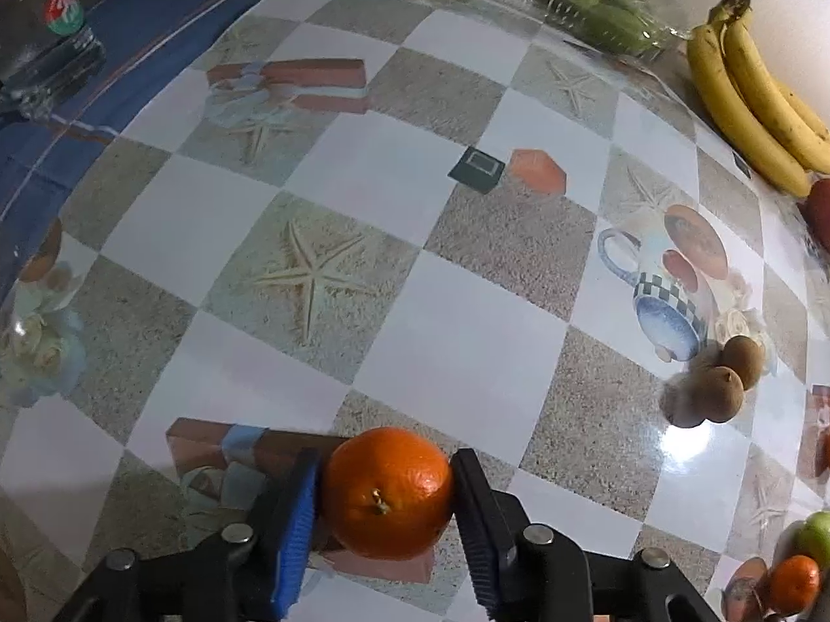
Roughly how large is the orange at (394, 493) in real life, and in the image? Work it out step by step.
Actual span ≈ 3.6 cm
Edge pixels: (321, 493), (451, 493)
Span in pixels = 451 - 321 = 130 px
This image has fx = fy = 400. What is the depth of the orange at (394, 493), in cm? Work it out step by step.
Depth = focal length × actual span / span in pixels = 400 × 3.6 / 130 = 11.1 cm
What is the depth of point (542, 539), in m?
0.074
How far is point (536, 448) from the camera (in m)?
0.139
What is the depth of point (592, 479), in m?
0.137
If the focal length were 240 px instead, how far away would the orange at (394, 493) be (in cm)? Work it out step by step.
Depth = focal length × actual span / span in pixels = 240 × 3.6 / 130 = 6.6 cm
